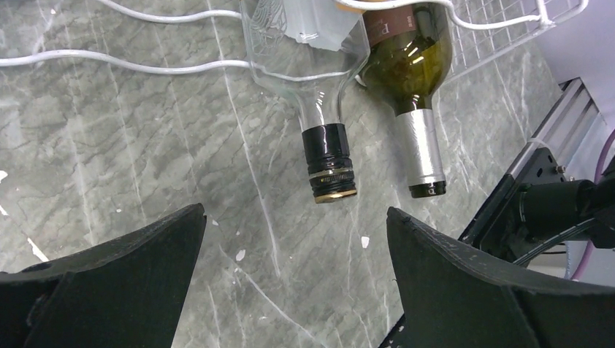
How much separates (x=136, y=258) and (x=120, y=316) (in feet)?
0.052

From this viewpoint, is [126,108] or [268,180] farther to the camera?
[268,180]

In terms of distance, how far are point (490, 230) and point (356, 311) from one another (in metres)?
0.179

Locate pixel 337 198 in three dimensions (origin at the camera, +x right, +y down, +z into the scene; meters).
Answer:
(0.018, 0.015, 0.197)

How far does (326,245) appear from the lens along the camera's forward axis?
250 millimetres

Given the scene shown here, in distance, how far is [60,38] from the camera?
0.636 feet

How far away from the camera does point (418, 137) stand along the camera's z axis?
0.246m

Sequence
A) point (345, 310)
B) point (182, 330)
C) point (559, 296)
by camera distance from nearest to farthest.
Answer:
point (559, 296) → point (182, 330) → point (345, 310)

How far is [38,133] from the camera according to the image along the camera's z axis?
18.1 centimetres

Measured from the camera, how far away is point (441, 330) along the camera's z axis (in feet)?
0.288

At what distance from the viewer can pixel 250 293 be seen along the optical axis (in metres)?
0.218

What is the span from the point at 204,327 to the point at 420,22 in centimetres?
26.2

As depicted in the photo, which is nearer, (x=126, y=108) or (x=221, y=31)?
(x=126, y=108)

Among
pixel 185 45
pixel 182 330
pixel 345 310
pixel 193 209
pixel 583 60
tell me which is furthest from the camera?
pixel 583 60

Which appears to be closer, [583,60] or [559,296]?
[559,296]

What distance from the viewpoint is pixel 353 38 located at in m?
0.203

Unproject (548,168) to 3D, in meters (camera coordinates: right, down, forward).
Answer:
(0.309, -0.007, 0.399)

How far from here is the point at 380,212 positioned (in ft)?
0.917

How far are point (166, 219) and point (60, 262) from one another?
0.039 m

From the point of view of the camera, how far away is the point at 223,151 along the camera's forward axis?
0.227 m

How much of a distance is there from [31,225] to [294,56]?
0.179m

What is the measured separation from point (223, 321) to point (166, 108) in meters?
0.149

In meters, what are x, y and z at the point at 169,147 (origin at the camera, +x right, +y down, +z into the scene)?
(-0.092, -0.018, 0.211)
